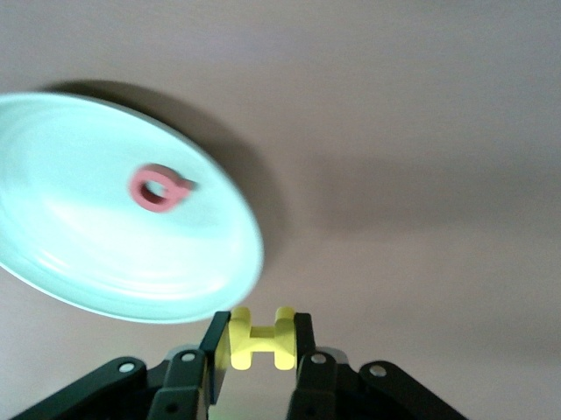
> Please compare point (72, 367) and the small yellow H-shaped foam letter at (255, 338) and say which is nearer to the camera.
small yellow H-shaped foam letter at (255, 338)
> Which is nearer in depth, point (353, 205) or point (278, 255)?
point (353, 205)
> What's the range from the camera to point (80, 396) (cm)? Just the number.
9.5
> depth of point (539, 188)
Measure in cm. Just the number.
21.4
